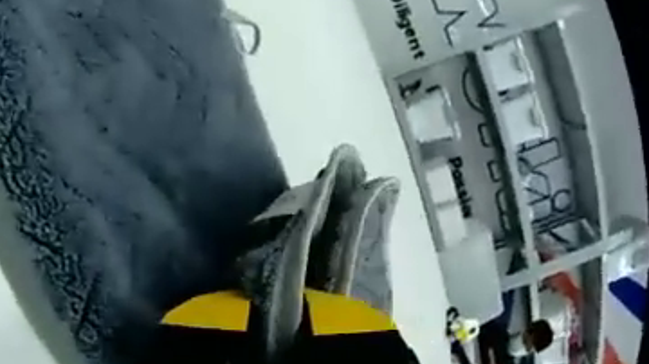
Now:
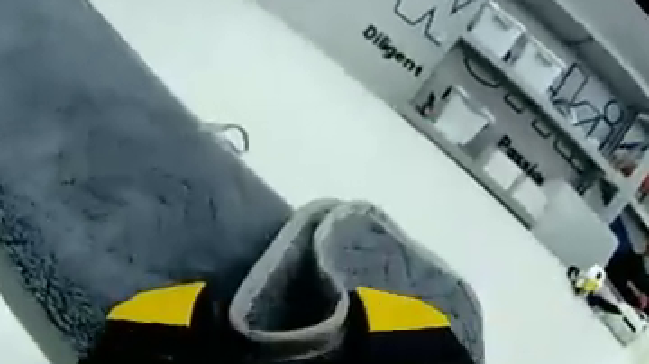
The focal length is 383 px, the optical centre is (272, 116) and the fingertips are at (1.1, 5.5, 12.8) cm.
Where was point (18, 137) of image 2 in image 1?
out of view
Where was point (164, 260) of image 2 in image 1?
[137, 143]
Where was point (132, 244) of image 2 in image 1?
[111, 110]
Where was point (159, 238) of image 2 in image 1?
[140, 115]
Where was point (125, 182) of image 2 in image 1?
[130, 38]
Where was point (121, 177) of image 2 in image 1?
[129, 31]
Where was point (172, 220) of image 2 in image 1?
[160, 100]
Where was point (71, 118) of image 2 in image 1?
out of view
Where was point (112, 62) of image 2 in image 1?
out of view
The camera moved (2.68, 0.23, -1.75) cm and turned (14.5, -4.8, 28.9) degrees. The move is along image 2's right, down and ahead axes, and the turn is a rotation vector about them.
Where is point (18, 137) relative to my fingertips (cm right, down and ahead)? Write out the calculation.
In image 1: out of view, so can't triangulate
Depth by eye: about 13.3 cm
Right of the camera: about -10.5 cm
Down from the camera: about 0.9 cm
Offset = (right, down, depth) - fingertips = (-10.5, 0.9, 13.3) - (1.1, 5.5, 12.8) = (-11.6, -4.6, 0.5) cm
Is that point where the fingertips would close? no
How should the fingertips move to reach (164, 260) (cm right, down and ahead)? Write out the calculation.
In image 1: (137, 143)
Lens distortion: too large to triangulate
Depth by eye: about 13.5 cm
Right of the camera: about -4.1 cm
Down from the camera: about 5.5 cm
Offset = (right, down, depth) - fingertips = (-4.1, 5.5, 13.5) - (1.1, 5.5, 12.8) = (-5.2, 0.0, 0.7) cm
Is that point where the fingertips would close? no
